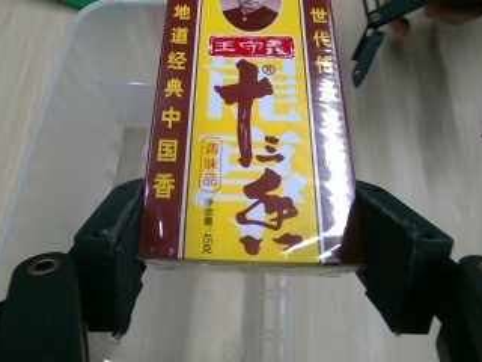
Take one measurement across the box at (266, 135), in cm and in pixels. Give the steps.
True size ≈ 5.6 cm
Opposite edges: (151, 135), (347, 135)
Size in the image = 347 - 151 = 196 px
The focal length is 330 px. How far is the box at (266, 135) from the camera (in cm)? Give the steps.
Depth = focal length × true size / size in the image = 330 × 5.6 / 196 = 9.4 cm
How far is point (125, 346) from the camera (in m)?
0.221
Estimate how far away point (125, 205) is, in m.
0.080
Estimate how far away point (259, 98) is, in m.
0.098
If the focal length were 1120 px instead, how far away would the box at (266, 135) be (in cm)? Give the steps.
Depth = focal length × true size / size in the image = 1120 × 5.6 / 196 = 32.0 cm
